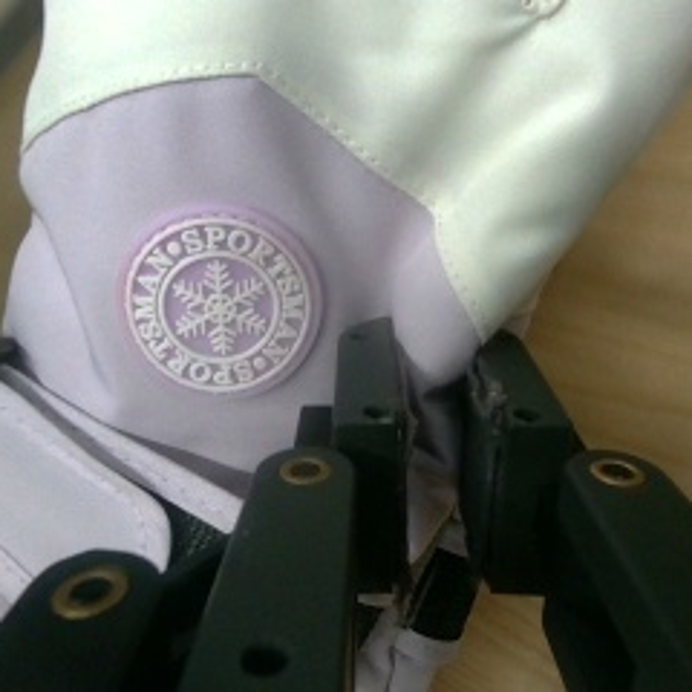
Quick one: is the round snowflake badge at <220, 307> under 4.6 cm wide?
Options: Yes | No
Yes
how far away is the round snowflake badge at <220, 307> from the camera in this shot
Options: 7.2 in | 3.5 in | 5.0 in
3.5 in
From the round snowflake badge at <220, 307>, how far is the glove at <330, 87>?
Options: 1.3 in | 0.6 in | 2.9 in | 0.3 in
1.3 in
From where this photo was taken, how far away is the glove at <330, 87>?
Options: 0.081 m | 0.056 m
0.081 m
